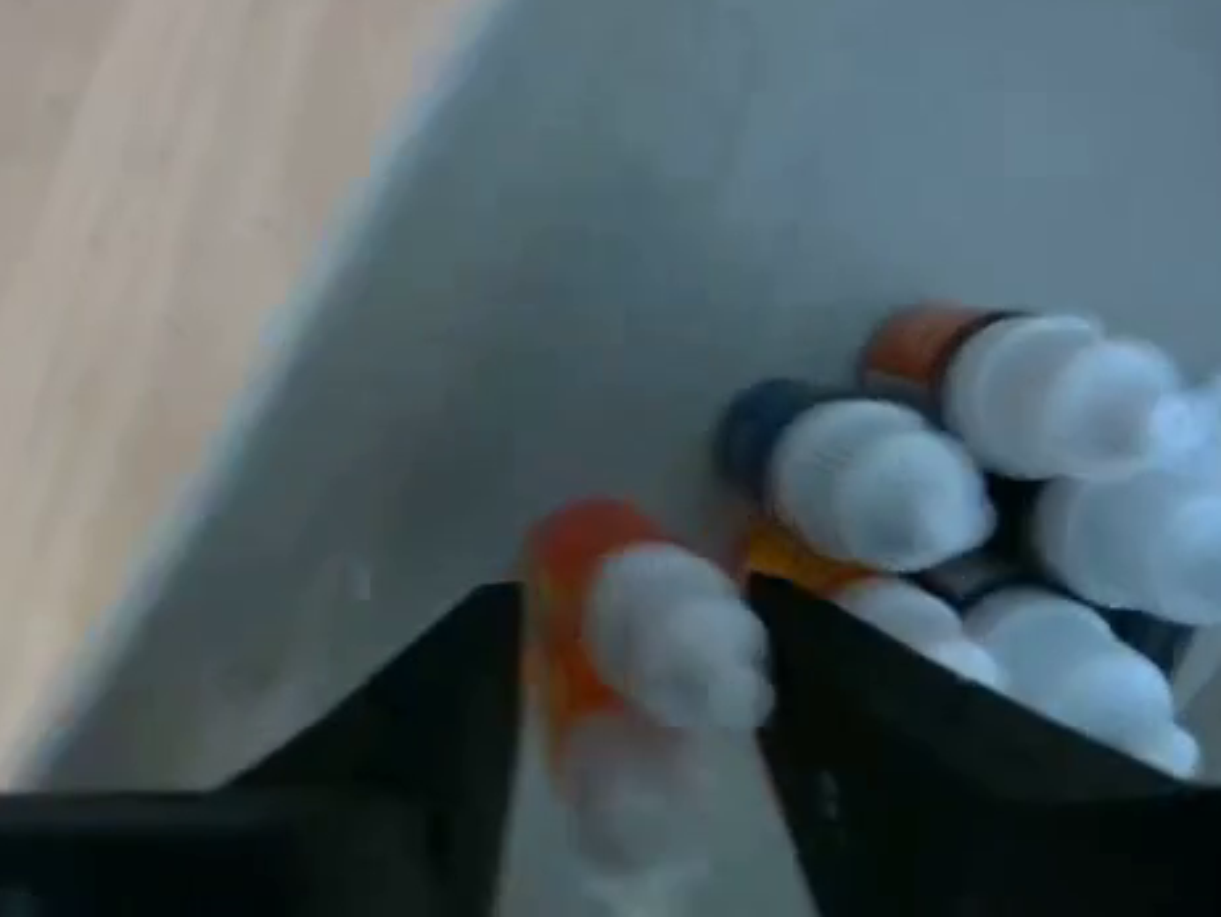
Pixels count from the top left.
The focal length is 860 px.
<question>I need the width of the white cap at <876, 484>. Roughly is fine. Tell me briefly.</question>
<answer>1 in wide.</answer>
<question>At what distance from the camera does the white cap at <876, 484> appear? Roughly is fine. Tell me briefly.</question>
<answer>I'd estimate 4 in.</answer>
